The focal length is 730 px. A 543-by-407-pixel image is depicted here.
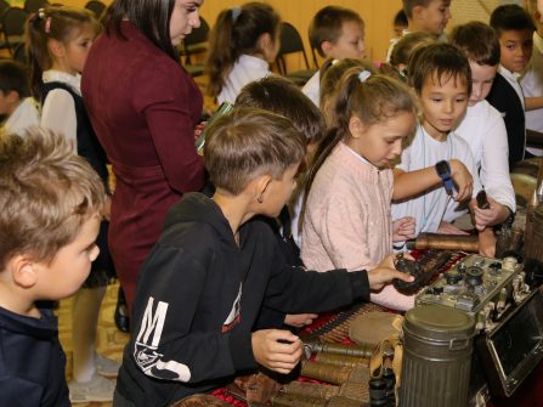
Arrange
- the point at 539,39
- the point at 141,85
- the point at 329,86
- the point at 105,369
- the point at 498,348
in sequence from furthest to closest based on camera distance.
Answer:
the point at 539,39 → the point at 105,369 → the point at 329,86 → the point at 141,85 → the point at 498,348

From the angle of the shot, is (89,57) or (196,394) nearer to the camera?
(196,394)

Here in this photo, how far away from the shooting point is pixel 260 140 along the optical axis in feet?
5.68

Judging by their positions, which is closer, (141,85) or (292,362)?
(292,362)

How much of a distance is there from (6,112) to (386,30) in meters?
4.89

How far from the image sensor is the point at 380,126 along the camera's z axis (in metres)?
2.25

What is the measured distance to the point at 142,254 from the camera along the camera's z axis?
8.02 ft

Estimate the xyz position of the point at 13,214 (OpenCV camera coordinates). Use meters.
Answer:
(-0.46, 0.02, 1.35)

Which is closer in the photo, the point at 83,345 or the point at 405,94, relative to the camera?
the point at 405,94

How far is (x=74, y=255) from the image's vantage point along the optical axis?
141cm

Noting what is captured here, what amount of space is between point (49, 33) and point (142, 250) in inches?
52.9

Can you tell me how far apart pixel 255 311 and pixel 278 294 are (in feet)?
0.40

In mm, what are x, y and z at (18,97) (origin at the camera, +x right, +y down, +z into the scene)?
(-1407, -592, 4177)

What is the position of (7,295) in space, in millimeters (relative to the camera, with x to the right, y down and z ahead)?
(-486, 171, 1390)

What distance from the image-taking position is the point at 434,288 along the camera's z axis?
1.51 m

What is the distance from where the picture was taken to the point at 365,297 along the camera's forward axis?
2.04 metres

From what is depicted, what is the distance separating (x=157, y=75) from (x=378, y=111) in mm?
689

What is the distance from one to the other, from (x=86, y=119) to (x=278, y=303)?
4.91ft

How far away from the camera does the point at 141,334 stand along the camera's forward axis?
1.63m

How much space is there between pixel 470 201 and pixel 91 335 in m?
1.74

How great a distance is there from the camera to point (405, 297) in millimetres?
2066

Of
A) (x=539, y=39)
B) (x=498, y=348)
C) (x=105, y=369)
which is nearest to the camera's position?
(x=498, y=348)

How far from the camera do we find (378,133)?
7.38 ft
